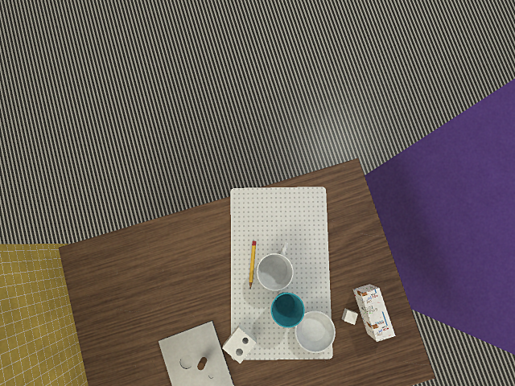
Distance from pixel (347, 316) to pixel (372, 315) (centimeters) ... 7.0
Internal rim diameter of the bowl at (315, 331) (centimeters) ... 9.2
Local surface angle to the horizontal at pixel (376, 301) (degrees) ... 0
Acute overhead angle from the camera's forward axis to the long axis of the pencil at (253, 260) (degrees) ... 9
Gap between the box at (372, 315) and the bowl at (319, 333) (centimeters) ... 7.8
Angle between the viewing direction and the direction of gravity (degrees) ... 8
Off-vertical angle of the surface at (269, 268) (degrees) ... 90
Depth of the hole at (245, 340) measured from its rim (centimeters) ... 2.3
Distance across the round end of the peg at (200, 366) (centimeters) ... 1.6
